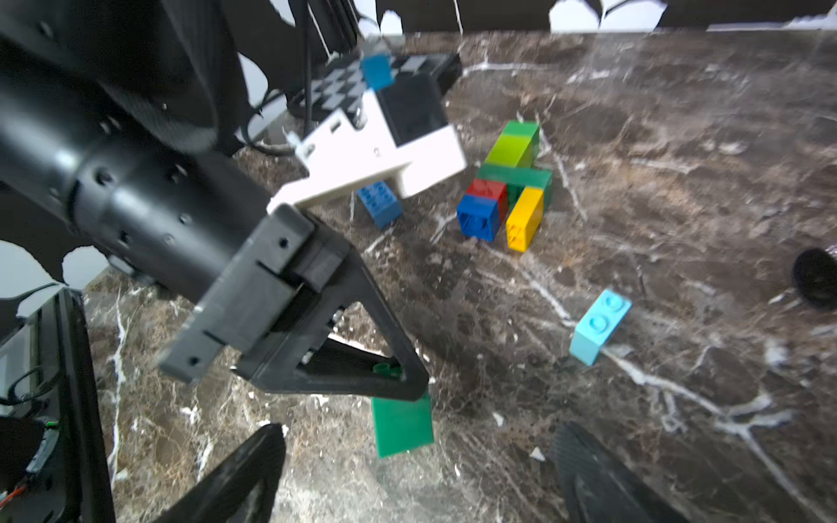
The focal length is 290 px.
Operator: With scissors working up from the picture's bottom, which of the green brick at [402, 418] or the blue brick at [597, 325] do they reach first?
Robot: the green brick
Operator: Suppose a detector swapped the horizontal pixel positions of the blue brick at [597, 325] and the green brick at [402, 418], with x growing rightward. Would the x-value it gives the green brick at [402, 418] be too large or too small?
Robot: too large
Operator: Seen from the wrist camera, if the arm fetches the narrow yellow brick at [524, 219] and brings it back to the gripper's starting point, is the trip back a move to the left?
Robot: yes
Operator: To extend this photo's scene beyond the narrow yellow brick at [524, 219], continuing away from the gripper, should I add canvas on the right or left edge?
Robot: right
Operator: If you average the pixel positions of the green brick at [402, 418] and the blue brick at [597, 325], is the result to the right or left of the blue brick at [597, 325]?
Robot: left
